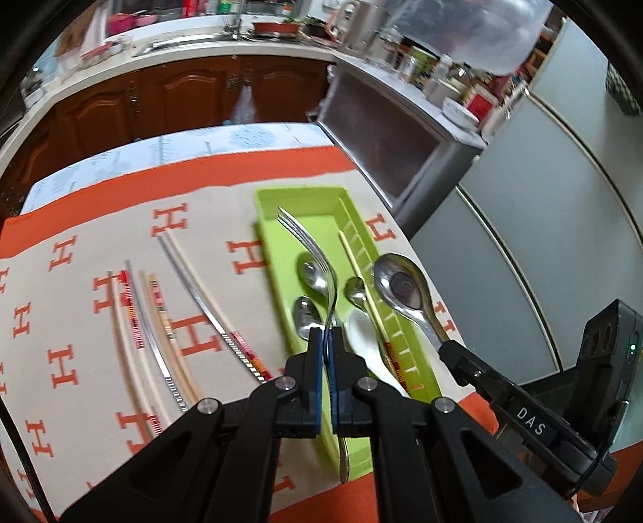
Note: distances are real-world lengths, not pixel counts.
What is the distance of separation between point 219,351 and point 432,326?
0.196 m

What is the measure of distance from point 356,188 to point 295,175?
0.096 m

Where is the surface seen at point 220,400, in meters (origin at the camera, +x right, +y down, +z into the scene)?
(-0.089, 0.115, 0.187)

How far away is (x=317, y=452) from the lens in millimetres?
184

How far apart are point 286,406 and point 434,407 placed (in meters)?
0.047

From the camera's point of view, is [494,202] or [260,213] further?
[494,202]

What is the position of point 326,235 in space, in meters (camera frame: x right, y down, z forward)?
(0.009, -0.048, 0.313)

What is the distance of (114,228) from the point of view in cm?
23.2

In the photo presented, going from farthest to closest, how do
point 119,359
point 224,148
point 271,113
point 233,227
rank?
point 271,113
point 224,148
point 233,227
point 119,359

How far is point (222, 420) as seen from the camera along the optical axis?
6.2 centimetres

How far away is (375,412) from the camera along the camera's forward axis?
65 millimetres

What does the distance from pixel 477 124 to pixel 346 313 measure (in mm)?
671

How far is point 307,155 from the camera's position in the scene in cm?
39.2

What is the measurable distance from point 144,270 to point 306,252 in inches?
7.46

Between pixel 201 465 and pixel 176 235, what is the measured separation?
0.270 meters

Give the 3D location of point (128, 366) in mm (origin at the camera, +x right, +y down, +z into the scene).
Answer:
(-184, 90, 171)

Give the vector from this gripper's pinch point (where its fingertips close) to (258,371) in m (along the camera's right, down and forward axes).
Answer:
(-0.056, 0.056, 0.078)

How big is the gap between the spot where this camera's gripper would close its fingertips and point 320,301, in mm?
133

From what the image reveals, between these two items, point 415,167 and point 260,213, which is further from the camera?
point 415,167

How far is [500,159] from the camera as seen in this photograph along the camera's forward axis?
1.351ft

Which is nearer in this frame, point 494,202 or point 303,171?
point 303,171

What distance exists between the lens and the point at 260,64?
2.091 feet

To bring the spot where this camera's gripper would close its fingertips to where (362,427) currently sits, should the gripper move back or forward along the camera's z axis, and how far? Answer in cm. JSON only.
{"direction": "back", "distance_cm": 6.6}

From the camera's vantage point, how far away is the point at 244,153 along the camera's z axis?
14.10 inches

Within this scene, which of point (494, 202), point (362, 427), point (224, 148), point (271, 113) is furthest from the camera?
point (271, 113)

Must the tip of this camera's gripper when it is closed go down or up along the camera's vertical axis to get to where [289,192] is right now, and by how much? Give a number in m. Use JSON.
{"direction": "up", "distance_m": 0.130}

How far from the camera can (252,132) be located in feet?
1.337
